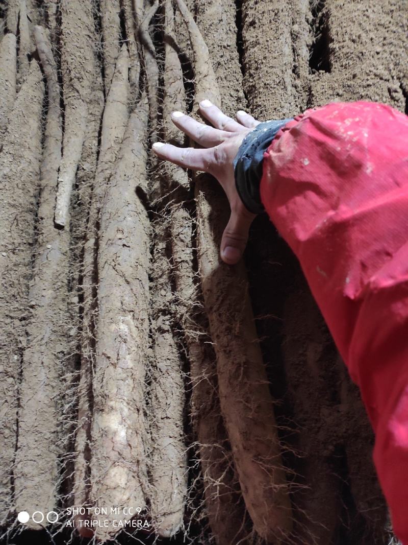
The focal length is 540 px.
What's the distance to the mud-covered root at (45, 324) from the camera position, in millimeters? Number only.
679
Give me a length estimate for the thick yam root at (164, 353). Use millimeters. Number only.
616
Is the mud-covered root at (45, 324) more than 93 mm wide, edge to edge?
No
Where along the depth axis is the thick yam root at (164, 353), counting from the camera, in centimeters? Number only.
64.3
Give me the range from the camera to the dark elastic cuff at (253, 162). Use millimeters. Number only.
538
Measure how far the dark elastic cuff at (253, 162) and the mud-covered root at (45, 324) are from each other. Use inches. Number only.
13.1
